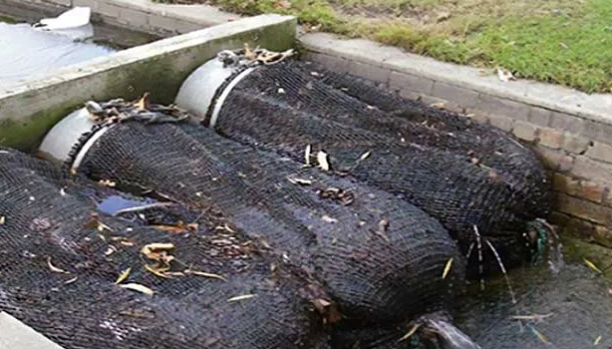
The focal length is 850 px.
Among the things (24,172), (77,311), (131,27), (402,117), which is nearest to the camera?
(77,311)

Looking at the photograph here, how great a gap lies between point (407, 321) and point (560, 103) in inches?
84.2

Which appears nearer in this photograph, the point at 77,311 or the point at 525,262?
the point at 77,311

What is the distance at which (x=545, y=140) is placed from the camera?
5759mm

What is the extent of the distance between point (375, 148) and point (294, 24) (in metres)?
2.13

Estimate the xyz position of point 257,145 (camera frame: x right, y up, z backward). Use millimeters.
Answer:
(-318, 193, -5594)

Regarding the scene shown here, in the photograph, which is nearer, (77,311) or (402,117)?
(77,311)

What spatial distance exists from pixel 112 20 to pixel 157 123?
3.71 metres

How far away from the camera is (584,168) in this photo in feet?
18.5

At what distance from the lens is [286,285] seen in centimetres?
405

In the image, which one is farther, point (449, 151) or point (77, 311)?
point (449, 151)

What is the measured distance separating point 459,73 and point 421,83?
0.91ft

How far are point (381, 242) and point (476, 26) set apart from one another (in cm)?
318

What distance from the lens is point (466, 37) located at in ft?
22.2

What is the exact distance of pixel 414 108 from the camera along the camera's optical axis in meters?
5.88

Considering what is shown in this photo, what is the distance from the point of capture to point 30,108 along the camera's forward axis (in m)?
5.67

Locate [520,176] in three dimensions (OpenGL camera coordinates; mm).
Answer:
(1317, -17, -5297)

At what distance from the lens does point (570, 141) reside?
5.65 metres

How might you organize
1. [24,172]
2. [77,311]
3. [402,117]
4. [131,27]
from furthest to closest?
[131,27]
[402,117]
[24,172]
[77,311]

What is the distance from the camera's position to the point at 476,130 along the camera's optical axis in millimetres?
5657

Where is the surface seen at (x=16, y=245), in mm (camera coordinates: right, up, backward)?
(-1443, -355, -4177)

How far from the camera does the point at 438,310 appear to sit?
4.51 metres

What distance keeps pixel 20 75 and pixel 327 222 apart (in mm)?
4286
